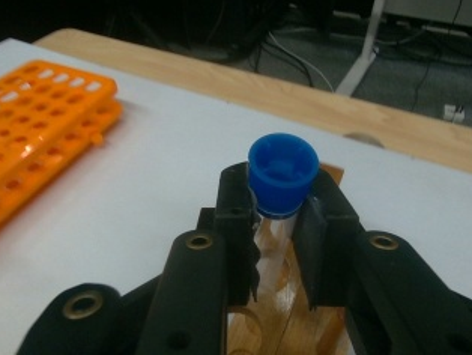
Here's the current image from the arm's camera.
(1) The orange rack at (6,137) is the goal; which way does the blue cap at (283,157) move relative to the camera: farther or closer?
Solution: farther
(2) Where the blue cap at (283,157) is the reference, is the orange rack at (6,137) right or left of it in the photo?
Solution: left
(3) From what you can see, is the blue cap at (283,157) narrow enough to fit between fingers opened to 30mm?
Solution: yep
